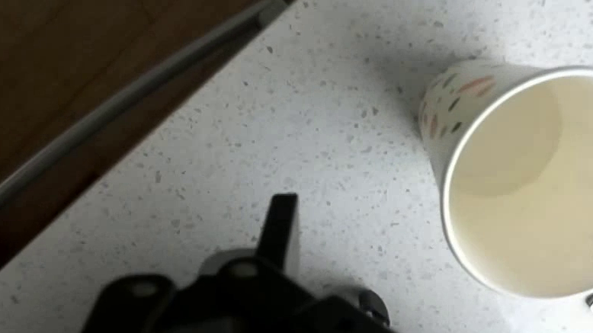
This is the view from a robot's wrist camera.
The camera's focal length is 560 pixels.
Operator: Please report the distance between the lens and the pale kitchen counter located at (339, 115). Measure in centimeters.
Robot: approx. 29cm
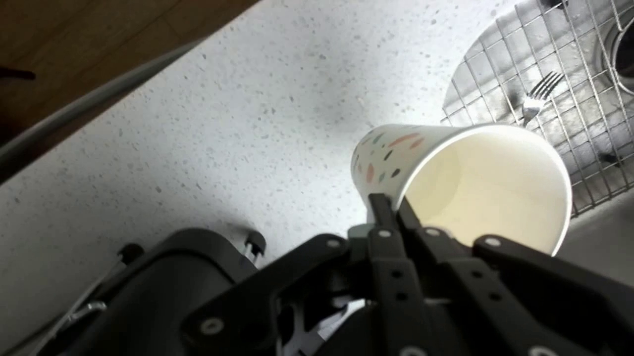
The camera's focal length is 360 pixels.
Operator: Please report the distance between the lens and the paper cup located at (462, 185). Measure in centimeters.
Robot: approx. 23cm
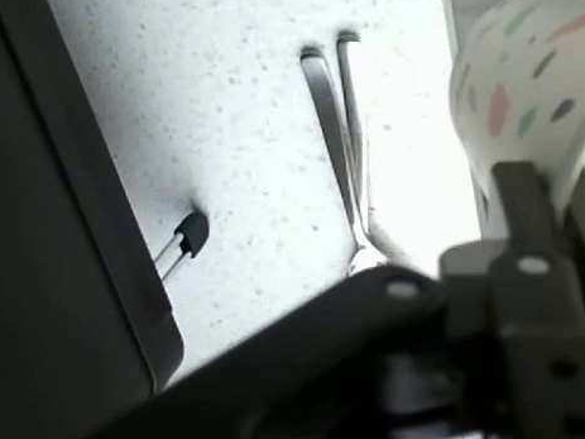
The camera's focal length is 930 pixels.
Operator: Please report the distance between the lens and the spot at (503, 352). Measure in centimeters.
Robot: approx. 10cm
